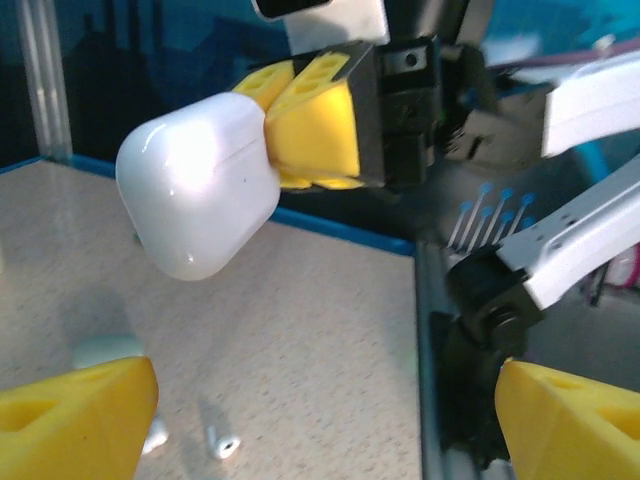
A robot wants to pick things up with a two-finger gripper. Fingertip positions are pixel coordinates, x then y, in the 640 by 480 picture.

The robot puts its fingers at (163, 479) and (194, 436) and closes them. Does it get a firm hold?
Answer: No

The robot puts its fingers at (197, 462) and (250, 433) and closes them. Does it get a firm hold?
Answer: Yes

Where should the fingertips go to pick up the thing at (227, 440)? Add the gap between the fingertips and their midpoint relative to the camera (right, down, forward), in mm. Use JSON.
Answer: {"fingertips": [[202, 457], [248, 438]], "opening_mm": 40, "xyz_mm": [-78, 173, 321]}

